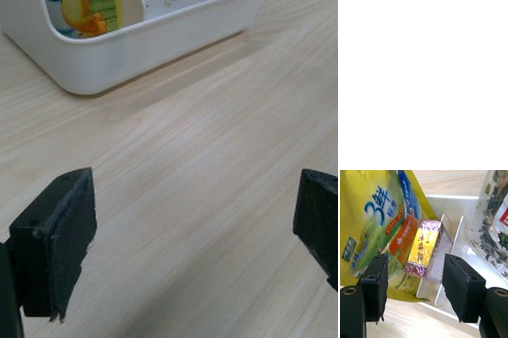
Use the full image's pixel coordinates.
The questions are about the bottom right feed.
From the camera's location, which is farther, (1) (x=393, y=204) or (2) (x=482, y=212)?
(2) (x=482, y=212)

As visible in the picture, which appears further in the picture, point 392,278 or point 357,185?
point 392,278

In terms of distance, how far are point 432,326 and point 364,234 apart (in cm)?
19.3

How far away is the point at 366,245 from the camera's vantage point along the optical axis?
12.5 centimetres

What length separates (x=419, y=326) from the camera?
0.254 m

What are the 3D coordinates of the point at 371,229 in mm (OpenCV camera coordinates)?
(-46, -21, 128)

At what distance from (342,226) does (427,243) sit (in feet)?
0.309

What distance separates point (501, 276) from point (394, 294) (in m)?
0.148

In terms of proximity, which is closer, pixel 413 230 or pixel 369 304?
pixel 369 304

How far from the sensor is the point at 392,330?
26.6cm

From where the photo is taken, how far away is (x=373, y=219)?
0.425 feet

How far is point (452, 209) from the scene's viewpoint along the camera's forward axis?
0.705ft

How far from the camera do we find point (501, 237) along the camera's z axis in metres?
0.174

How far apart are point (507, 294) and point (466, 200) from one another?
0.148 metres

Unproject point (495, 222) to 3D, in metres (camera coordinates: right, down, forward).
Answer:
(0.072, -0.033, 0.167)

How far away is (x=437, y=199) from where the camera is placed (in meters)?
0.208

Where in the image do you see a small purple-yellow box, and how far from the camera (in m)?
(425,248), 0.172 m

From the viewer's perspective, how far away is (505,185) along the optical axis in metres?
0.135
